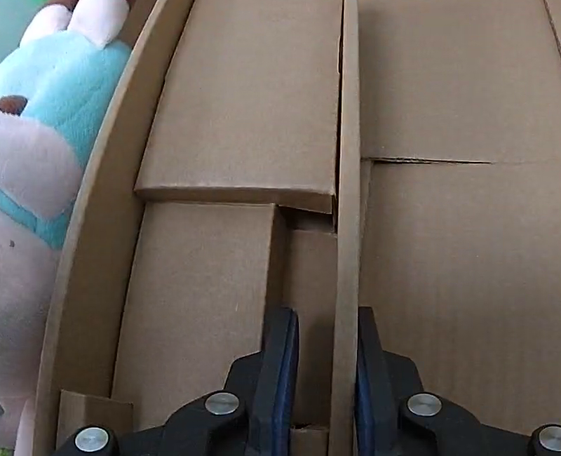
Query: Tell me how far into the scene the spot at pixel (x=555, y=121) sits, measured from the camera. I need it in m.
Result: Looks like 0.14m.
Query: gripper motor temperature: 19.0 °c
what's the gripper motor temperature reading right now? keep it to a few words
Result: 19.0 °c
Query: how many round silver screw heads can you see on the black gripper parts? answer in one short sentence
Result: there are four round silver screw heads.
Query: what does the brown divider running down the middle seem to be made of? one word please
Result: cardboard
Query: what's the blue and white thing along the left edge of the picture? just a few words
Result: a stuffed plush toy
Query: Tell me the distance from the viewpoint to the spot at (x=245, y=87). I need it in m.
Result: Close to 0.13m.
